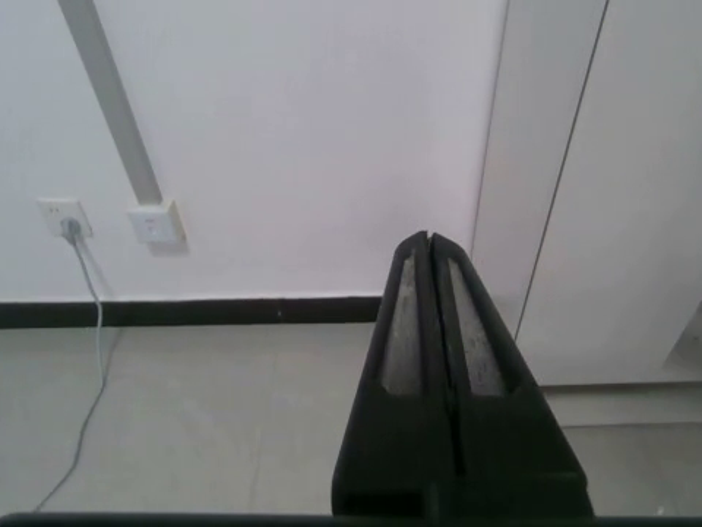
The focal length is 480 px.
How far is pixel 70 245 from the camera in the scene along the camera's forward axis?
3.127ft

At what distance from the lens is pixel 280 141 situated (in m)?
0.821

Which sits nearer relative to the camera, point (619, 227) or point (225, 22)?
point (619, 227)

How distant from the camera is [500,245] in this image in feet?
2.433

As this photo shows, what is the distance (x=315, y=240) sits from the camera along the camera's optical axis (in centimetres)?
94.8

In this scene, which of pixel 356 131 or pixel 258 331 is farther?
pixel 258 331

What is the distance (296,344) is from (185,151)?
1.477 ft

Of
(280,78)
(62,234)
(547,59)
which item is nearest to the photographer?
(547,59)

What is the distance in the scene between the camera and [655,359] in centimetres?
75.6

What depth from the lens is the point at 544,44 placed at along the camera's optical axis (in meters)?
0.537

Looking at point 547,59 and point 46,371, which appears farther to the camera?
point 46,371

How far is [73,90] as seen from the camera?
0.771m

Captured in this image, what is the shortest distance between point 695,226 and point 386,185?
0.491 meters

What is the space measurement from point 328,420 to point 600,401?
54.4 centimetres

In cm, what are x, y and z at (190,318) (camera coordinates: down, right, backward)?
(12.0, -35.1, -106.1)

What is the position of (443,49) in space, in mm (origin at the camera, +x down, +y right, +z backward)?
(-332, 142, -725)

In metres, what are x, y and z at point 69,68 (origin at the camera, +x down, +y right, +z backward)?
(-0.298, -0.429, -0.751)

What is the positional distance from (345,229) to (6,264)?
679 mm

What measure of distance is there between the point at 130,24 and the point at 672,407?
1184mm

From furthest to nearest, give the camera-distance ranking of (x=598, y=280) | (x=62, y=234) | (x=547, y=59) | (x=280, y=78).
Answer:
(x=62, y=234) → (x=280, y=78) → (x=598, y=280) → (x=547, y=59)

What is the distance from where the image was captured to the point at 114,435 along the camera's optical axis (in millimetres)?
912

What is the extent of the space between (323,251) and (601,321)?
52.8cm

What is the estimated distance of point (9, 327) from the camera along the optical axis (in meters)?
1.078
